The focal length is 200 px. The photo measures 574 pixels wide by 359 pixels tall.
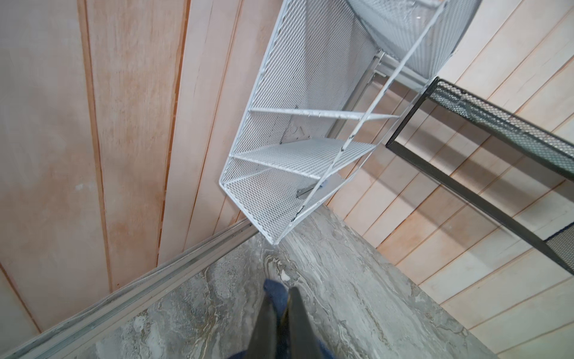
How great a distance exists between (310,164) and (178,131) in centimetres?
15.6

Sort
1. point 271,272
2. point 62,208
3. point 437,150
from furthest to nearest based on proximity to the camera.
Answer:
point 437,150
point 271,272
point 62,208

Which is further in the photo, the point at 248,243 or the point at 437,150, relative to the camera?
the point at 437,150

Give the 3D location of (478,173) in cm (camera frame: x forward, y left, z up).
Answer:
(44.8, -44.1, 2.6)

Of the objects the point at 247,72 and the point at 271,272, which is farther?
the point at 271,272

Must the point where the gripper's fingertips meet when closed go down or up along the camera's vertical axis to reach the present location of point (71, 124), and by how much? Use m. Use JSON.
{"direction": "up", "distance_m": 0.095}

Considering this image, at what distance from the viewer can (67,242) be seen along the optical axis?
0.677 feet

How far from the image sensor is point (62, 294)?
23.9cm

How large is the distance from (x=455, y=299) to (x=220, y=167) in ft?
2.17

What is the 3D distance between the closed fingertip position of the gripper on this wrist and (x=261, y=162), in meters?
0.17

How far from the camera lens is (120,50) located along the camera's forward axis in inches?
5.95

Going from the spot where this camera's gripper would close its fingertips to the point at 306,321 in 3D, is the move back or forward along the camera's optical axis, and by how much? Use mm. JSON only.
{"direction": "back", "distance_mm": 22}

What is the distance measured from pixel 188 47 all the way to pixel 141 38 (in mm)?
39

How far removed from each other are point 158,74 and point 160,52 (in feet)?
0.06

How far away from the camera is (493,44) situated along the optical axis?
390 mm

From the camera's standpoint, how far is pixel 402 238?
1.837 ft

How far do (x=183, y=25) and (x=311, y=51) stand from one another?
15.7 cm

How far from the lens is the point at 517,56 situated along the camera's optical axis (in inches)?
14.92

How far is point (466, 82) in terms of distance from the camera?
422 mm

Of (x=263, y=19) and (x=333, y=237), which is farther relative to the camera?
(x=333, y=237)

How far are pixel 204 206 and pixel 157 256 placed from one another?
0.11 meters

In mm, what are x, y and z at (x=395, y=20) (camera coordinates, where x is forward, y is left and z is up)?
(184, -105, 141)

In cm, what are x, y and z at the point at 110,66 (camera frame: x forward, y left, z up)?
(15.2, 12.9, 8.4)

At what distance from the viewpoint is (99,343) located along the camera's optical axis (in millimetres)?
230

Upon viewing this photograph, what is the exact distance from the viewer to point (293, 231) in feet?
1.62

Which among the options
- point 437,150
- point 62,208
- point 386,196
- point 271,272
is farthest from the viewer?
point 386,196

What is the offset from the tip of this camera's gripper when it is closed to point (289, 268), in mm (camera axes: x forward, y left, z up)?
(317, -18, -108)
